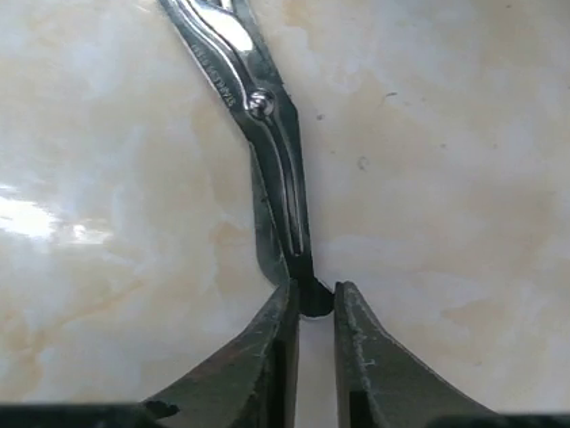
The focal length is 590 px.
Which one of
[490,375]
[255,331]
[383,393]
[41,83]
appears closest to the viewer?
[383,393]

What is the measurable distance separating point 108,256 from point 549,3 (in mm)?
128

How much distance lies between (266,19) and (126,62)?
0.033 metres

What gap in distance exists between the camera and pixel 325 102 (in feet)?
0.470

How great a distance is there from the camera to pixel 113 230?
0.142 meters

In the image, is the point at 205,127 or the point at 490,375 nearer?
the point at 205,127

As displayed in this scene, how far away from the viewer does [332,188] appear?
0.148 meters

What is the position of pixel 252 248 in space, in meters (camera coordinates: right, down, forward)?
(-0.008, 0.009, 0.148)

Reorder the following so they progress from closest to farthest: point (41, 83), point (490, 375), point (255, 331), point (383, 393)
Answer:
point (383, 393)
point (255, 331)
point (41, 83)
point (490, 375)

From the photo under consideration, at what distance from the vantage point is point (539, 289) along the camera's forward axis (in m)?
0.163

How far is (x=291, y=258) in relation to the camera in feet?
0.487

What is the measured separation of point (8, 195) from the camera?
13.7 cm

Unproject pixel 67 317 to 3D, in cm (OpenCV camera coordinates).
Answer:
(-5.2, 2.5, 14.5)

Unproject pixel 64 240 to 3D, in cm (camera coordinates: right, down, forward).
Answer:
(-5.1, 0.6, 14.1)

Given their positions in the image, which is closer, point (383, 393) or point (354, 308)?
point (383, 393)

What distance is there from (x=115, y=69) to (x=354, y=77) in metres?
0.055

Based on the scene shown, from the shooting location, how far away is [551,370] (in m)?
0.170

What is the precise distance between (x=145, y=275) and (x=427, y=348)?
7.9 centimetres

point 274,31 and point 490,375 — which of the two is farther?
point 490,375

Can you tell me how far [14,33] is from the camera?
0.427 ft

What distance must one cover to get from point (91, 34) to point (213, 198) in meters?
0.045

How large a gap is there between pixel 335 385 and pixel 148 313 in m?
0.054

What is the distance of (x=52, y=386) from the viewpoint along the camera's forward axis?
5.84 inches
